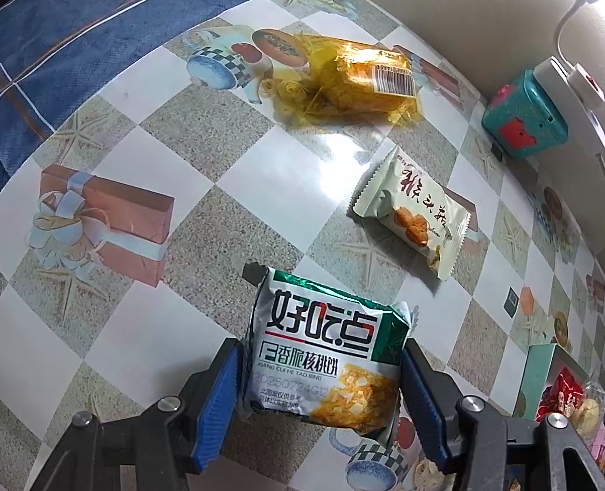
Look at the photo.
What's the depth of pixel (408, 230) in this frame in mm?
Answer: Seen from the camera, pixel (408, 230) lies at a depth of 192 mm.
What's the depth of pixel (193, 307) in this frame in mm?
Answer: Seen from the camera, pixel (193, 307) lies at a depth of 151 mm.
What's the depth of pixel (166, 85) in this frame in mm?
Answer: Seen from the camera, pixel (166, 85) lies at a depth of 176 mm.
What's the depth of pixel (140, 122) in this frame in mm?
Answer: Seen from the camera, pixel (140, 122) lies at a depth of 164 mm.
